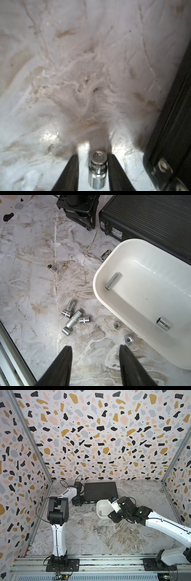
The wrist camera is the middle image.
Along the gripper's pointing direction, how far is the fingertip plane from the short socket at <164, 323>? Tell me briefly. Close to 11.9 cm.
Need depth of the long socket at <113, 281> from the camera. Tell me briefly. Somewhere near 28.9 cm.
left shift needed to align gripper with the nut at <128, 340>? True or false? False
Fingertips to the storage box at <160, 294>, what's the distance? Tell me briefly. My estimate: 23.7 cm.
